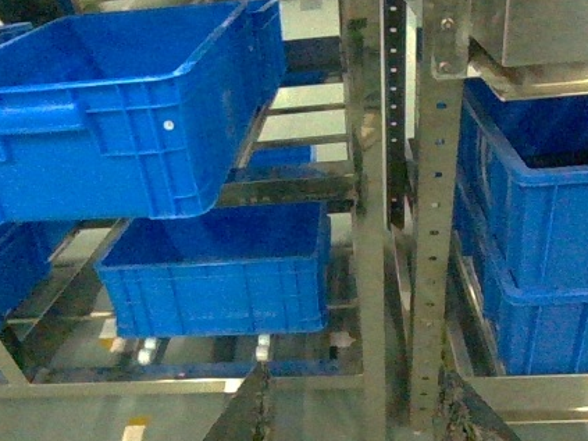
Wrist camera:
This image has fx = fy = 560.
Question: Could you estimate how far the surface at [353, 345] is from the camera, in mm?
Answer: 1333 millimeters

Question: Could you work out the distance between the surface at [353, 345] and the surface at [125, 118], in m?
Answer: 0.919 meters

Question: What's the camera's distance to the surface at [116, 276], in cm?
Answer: 102.2 centimeters

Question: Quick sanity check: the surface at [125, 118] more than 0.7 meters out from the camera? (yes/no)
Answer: no

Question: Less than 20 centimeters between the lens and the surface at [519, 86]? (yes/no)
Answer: no

